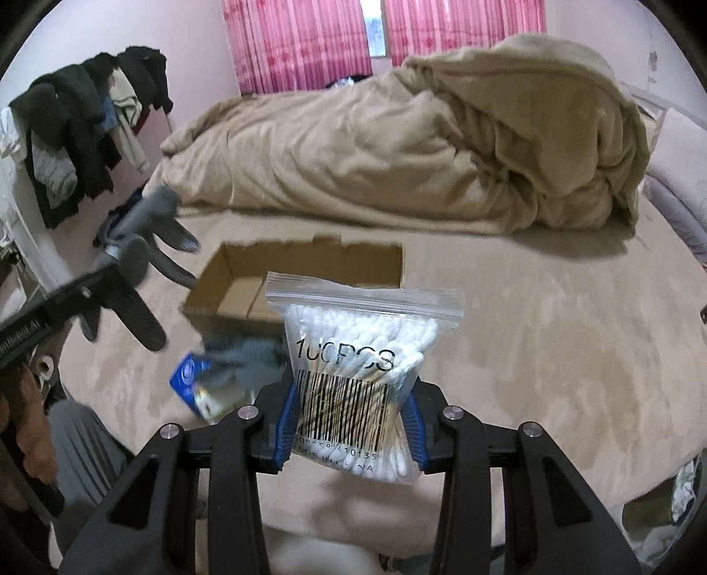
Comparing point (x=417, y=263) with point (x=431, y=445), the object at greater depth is point (x=417, y=263).
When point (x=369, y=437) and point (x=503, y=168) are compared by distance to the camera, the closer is point (x=369, y=437).
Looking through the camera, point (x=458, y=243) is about 411 millimeters away.
